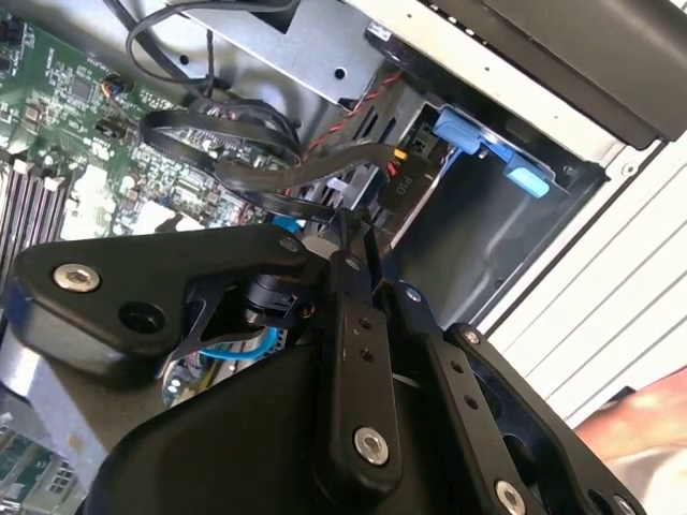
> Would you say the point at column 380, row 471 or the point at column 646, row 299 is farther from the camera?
The point at column 646, row 299
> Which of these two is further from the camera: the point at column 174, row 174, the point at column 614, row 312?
The point at column 614, row 312
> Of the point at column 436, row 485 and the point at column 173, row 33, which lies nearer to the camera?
The point at column 436, row 485
